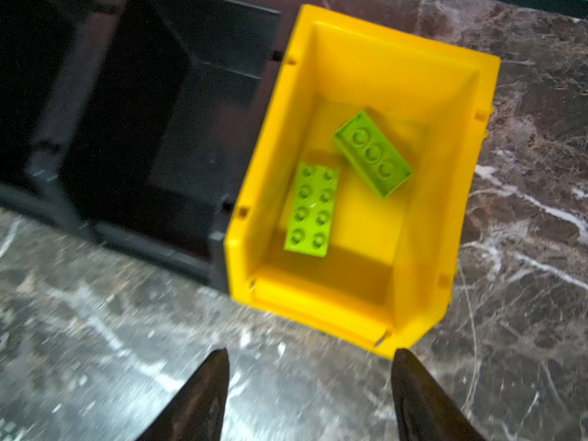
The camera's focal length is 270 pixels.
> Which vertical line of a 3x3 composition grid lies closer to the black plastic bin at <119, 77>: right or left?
Left
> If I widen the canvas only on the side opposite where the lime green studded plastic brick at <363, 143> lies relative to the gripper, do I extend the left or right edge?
Left
